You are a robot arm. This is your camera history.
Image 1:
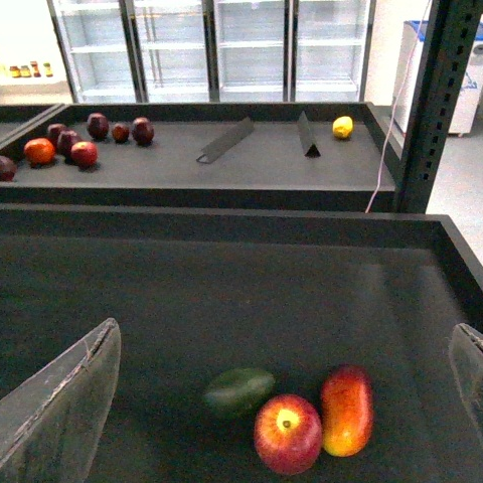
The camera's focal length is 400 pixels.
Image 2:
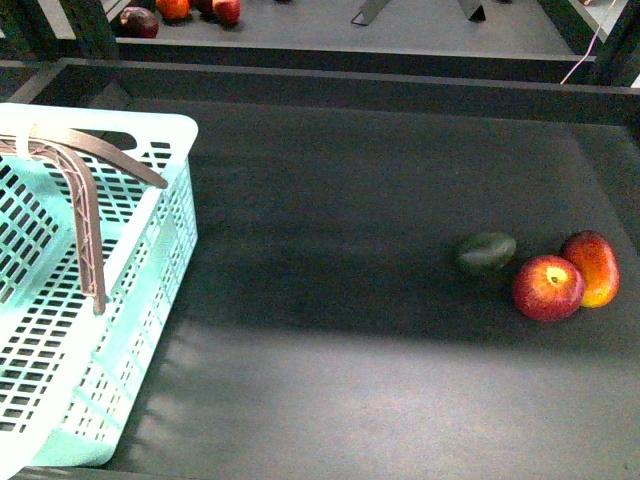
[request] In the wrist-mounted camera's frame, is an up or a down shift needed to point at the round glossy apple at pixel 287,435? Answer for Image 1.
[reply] down
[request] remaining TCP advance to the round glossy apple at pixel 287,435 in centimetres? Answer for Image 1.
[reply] 20.0
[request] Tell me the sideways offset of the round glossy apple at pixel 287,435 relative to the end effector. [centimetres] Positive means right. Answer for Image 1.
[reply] 3.0
